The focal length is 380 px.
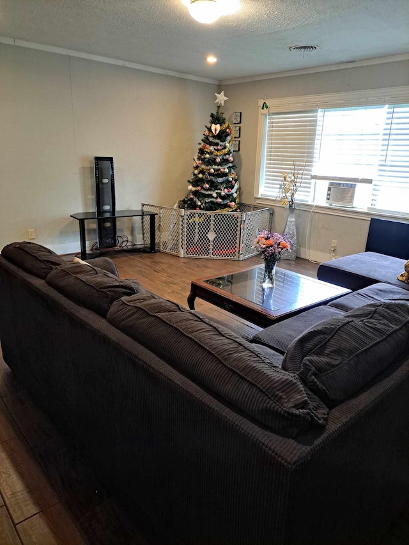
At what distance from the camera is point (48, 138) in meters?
4.62

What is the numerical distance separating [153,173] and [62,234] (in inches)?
64.3

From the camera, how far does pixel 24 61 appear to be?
426 centimetres

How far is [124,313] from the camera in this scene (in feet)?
4.40

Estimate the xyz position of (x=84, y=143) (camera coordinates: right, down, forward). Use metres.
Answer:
(-1.55, -1.66, 4.91)

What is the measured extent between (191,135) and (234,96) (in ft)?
2.92

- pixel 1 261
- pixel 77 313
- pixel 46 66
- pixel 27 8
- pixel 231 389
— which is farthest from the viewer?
pixel 46 66

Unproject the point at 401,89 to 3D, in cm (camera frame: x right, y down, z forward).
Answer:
(212, -196, 409)

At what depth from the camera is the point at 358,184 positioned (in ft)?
15.4

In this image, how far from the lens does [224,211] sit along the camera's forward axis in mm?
5320

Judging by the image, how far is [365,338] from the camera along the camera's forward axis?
116 centimetres

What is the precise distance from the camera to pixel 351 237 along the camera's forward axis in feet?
15.7

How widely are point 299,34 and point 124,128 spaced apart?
2.64 meters

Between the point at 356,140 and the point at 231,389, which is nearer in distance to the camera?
the point at 231,389

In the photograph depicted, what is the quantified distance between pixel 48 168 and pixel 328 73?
3646mm

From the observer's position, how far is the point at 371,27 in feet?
10.6

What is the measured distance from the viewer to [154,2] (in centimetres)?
281

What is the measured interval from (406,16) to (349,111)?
171 centimetres

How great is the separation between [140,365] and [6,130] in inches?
166

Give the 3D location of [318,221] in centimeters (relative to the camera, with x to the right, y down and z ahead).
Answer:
(153, -69, 511)

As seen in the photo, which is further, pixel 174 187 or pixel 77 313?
pixel 174 187

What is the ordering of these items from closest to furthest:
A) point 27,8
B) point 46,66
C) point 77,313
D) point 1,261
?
point 77,313
point 1,261
point 27,8
point 46,66

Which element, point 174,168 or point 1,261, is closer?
point 1,261
